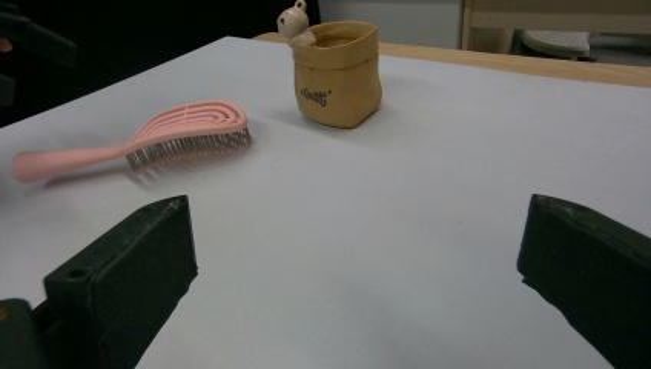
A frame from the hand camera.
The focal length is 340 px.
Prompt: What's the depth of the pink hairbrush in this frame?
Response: About 28.9 cm

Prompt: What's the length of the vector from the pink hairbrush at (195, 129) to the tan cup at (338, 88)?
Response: About 12.9 cm

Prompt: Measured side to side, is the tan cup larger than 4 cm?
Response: Yes

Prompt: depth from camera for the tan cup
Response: About 28.7 cm

